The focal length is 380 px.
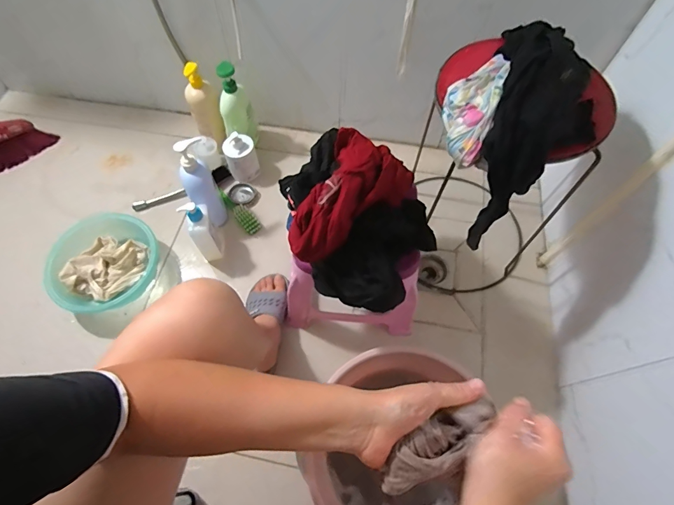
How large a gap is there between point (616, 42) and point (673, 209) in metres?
0.432

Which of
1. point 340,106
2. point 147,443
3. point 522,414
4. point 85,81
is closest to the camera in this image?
point 147,443

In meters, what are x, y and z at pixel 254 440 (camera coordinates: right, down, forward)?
(-0.074, 0.167, 0.335)

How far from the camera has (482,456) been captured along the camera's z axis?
35.6cm

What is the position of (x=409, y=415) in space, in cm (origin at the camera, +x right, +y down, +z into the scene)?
(6.5, 14.8, 34.7)

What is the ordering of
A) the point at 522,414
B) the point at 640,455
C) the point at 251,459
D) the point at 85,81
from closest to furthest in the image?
the point at 522,414 < the point at 640,455 < the point at 251,459 < the point at 85,81

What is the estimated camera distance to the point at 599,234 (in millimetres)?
798

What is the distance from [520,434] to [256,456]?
60.1 centimetres

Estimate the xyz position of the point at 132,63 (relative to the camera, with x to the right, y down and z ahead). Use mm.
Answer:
(-662, -611, 1202)

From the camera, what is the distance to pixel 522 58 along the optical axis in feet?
1.846

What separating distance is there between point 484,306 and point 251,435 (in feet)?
2.510

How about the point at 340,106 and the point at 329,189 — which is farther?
the point at 340,106

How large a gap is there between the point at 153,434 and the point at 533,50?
0.678 meters

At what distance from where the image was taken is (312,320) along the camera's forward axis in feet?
2.992

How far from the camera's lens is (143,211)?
1.077 meters

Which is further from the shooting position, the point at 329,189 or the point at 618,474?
the point at 618,474

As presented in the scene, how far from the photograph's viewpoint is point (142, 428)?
1.009 ft

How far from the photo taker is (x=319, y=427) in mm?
342

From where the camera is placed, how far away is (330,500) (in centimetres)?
69.5

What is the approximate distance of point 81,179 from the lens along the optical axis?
45.65 inches

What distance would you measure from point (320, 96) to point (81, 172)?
79.0 cm

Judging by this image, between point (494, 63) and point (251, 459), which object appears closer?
point (494, 63)

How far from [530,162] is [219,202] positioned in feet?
2.416
